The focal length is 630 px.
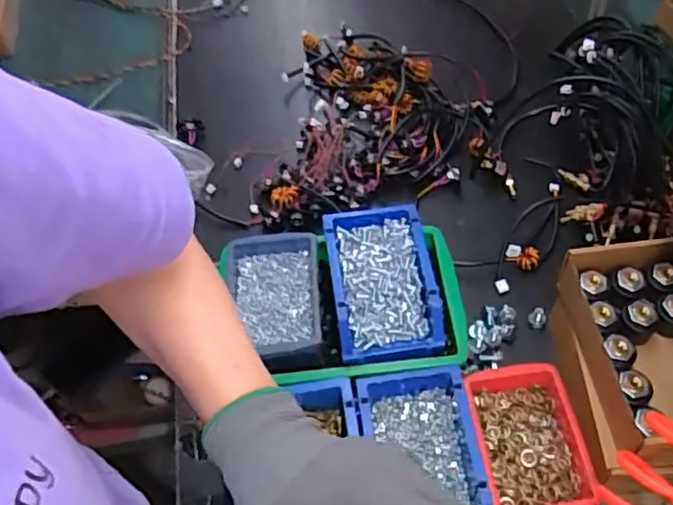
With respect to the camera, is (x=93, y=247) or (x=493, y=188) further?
(x=493, y=188)

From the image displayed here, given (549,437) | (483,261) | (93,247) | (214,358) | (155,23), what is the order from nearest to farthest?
(93,247)
(214,358)
(549,437)
(483,261)
(155,23)

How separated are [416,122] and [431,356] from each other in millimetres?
378

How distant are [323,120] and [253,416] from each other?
2.163 feet

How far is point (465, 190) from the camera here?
0.82 m

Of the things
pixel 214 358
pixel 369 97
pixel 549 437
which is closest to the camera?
pixel 214 358

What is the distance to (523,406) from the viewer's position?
1.973ft

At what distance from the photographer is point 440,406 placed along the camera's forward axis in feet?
1.94

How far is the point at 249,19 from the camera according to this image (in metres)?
1.13

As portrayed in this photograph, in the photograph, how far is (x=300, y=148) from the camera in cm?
89.8

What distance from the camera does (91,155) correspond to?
305 millimetres

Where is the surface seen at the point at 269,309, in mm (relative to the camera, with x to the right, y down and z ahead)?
(-65, 59, 655)

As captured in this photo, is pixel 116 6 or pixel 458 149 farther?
pixel 116 6

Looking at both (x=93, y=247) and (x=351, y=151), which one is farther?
(x=351, y=151)

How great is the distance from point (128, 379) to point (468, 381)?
0.68m

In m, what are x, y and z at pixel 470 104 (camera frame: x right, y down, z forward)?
(0.197, -0.213, 0.898)

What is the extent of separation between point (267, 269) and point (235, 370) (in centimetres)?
34.2

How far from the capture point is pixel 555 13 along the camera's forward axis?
3.395ft

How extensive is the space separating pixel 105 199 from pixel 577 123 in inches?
28.66

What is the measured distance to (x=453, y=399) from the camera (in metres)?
0.58

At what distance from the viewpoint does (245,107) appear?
3.275 feet

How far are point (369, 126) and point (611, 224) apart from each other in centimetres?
34.6

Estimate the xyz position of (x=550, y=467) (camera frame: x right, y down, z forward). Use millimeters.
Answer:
(202, 202, 558)
